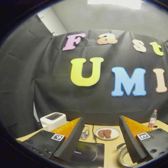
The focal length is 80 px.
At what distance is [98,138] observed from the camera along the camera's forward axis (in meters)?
0.417

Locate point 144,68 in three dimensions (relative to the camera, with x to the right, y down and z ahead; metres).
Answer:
(0.633, -0.198, 0.583)

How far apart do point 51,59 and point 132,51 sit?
3.347 feet

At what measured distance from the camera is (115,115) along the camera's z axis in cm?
59.6

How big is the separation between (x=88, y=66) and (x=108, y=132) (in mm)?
725

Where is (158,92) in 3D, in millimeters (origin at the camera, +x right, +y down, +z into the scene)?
(770, 105, 482)

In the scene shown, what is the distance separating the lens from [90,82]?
0.710 metres

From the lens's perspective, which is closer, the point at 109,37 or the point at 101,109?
the point at 101,109

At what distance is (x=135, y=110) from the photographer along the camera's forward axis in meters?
0.538

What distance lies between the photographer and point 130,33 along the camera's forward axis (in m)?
0.689

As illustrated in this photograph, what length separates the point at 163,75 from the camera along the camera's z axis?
47.1cm

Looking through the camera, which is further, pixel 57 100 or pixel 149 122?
pixel 57 100

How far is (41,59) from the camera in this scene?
897 millimetres

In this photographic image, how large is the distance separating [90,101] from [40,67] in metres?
0.823

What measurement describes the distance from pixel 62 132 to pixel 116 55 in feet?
2.745

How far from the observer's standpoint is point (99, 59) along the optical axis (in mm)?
733

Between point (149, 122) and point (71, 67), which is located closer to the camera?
point (149, 122)

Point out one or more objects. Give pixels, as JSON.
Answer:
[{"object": "pot", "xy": [124, 159]}, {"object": "cooktop", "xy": [86, 152]}]
